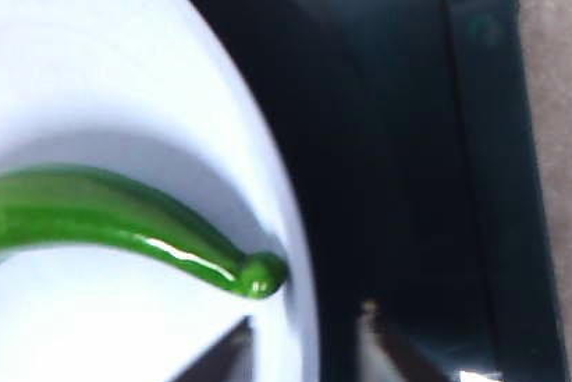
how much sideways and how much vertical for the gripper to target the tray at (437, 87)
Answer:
Right 2.7 cm and up 4.9 cm
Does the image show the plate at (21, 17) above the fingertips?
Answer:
Yes
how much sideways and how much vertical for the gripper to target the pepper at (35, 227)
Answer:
Left 6.2 cm and up 1.7 cm
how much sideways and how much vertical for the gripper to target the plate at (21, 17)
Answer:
Left 7.1 cm and up 6.0 cm
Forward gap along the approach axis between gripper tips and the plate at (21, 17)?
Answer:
4.9 cm
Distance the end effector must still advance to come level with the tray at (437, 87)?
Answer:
1.4 cm
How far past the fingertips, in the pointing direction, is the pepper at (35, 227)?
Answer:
1.7 cm
